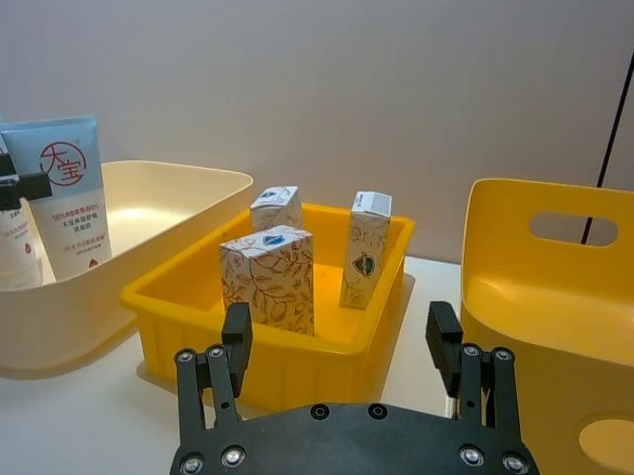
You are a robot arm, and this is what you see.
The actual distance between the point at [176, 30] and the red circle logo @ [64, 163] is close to 269 mm.
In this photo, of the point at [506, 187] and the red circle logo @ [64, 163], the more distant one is the point at [506, 187].
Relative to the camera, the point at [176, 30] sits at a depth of 537 mm.
